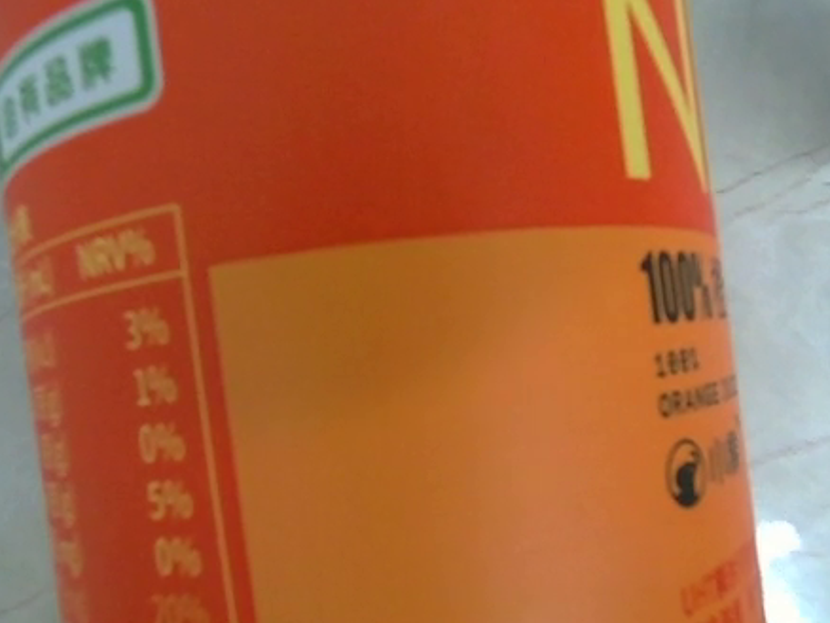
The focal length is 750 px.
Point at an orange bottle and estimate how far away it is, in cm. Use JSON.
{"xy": [359, 186], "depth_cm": 4.6}
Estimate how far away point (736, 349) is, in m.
0.113
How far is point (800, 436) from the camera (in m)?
0.115
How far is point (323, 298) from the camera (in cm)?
4.6
